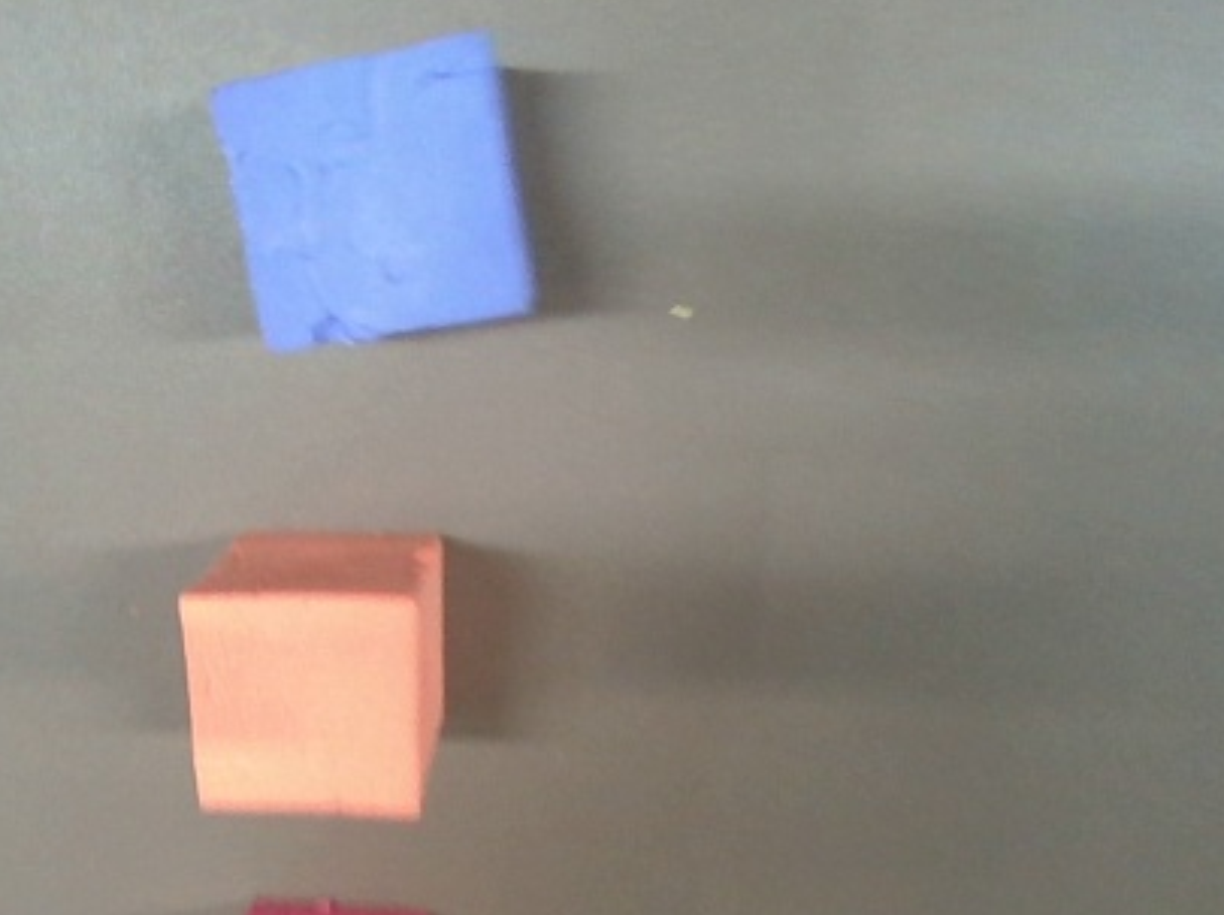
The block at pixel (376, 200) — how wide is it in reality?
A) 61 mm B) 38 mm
A
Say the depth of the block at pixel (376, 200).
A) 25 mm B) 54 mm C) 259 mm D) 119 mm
C
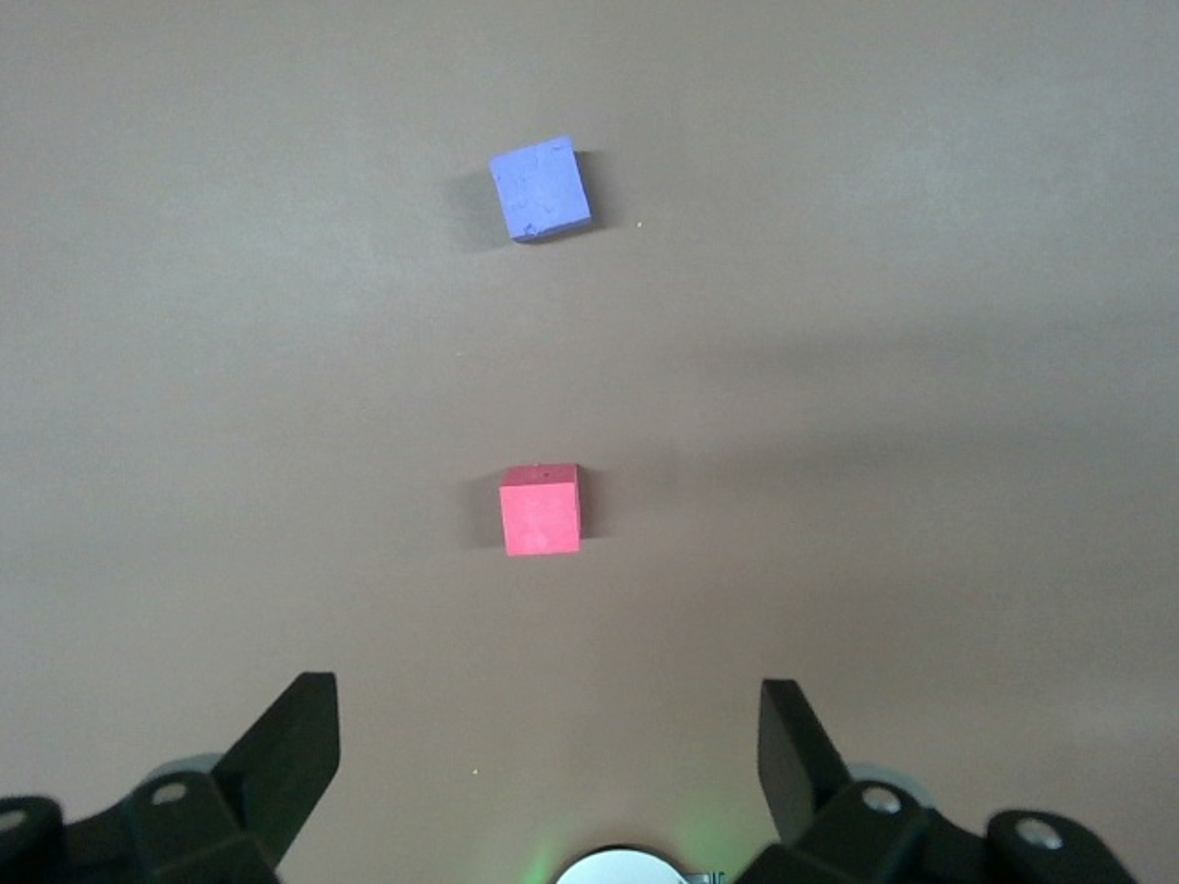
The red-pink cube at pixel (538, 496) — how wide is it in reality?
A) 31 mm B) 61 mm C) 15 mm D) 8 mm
B
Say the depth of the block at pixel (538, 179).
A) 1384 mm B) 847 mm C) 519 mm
C
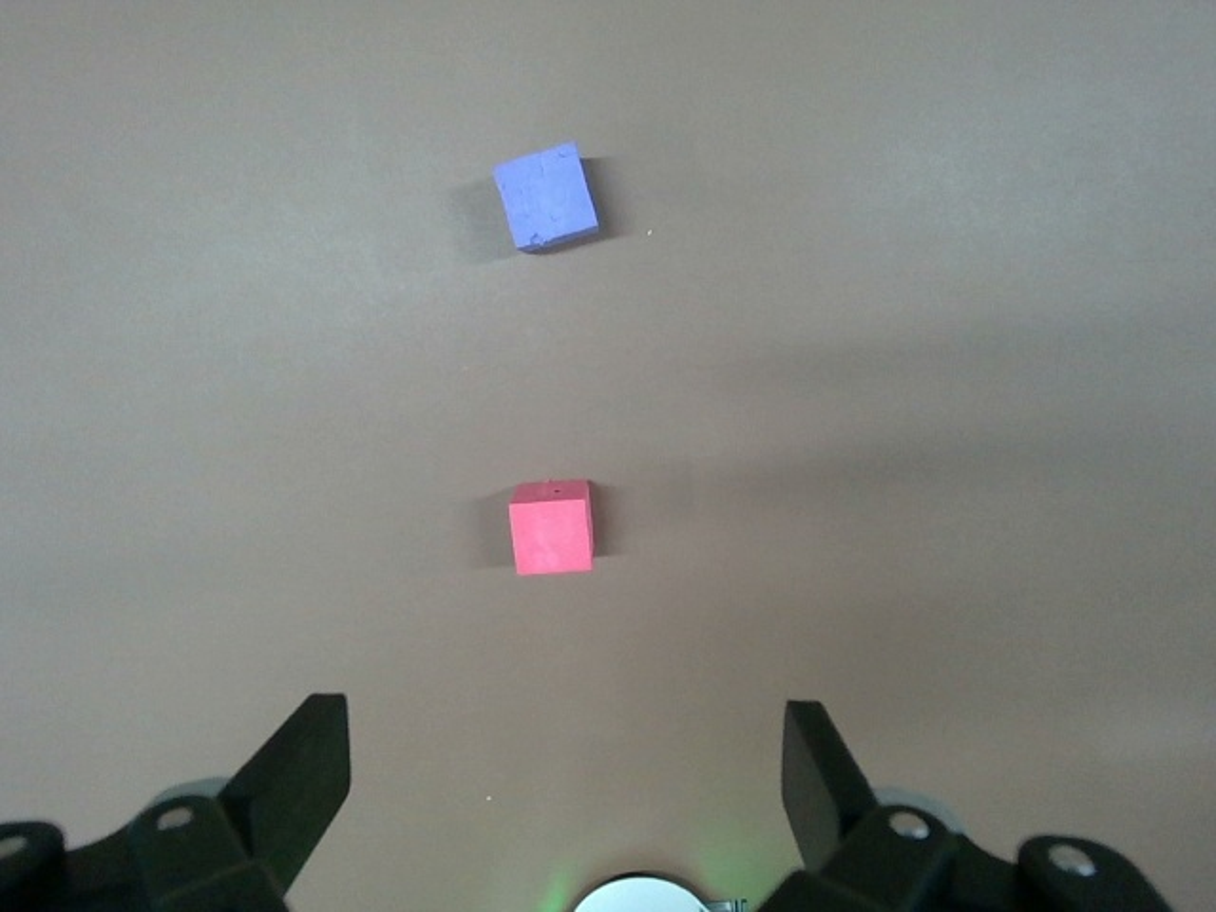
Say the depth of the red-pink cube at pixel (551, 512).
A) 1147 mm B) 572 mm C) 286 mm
B
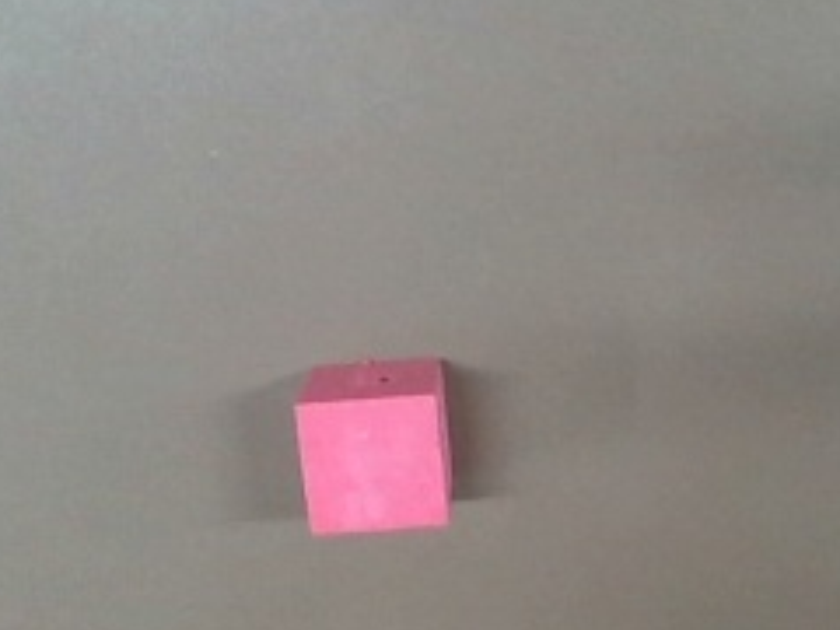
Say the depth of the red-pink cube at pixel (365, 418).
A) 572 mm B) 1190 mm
A
